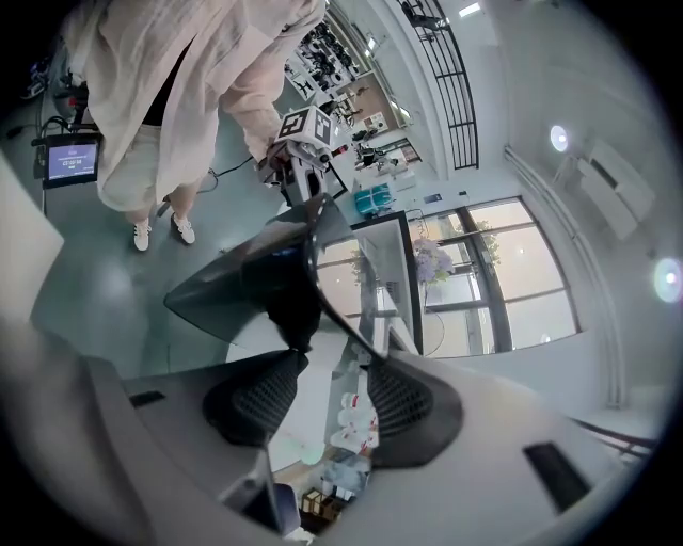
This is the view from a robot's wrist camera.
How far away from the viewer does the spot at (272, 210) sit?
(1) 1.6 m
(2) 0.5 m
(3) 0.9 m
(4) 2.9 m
(1)
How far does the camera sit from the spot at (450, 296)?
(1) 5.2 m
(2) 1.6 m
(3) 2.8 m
(3)
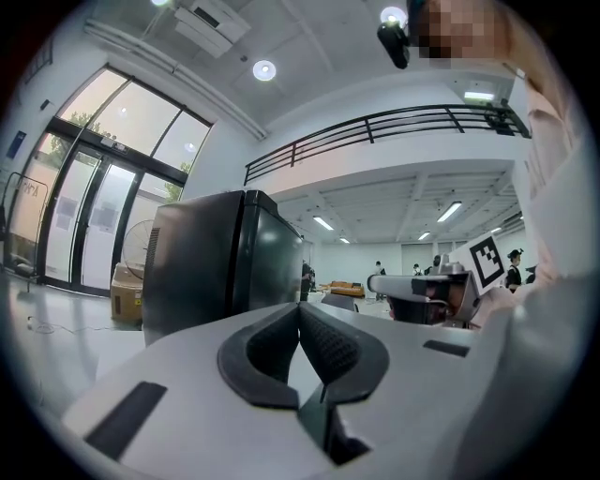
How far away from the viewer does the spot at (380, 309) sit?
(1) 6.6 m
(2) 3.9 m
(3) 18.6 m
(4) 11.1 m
(2)
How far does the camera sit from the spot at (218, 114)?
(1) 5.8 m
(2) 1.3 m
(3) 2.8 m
(3)
